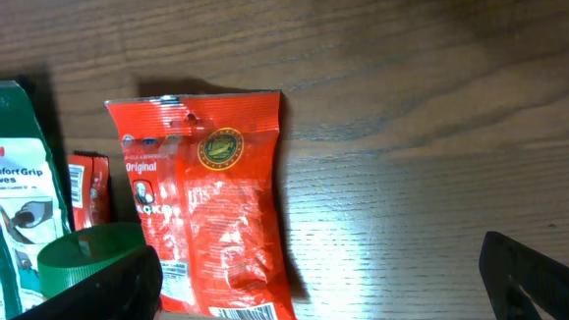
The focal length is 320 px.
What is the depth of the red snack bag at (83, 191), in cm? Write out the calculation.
Real size ≈ 2.8 cm
Opposite edges: (70, 192), (108, 191)
Apparent size = √((108 − 70)² + (192 − 191)²) = 38 px
Depth = focal length × real size ÷ apparent size = 320 × 2.8 ÷ 38 = 23.6 cm
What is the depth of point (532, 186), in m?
0.179
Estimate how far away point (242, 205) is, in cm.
18.9
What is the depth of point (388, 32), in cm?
17.9
